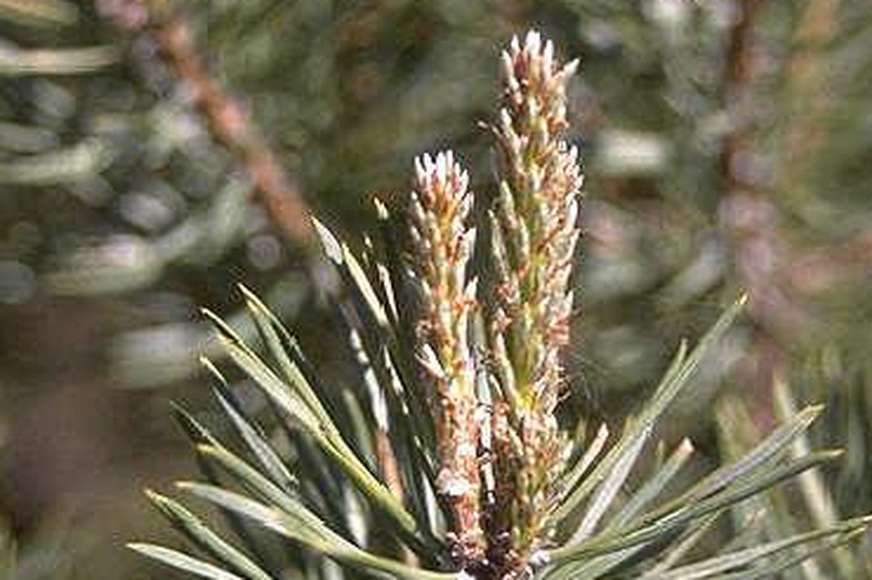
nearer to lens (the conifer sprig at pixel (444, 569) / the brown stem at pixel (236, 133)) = the conifer sprig
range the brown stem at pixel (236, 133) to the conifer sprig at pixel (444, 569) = 139 mm
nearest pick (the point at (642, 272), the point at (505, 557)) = the point at (505, 557)
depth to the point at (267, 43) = 435 mm
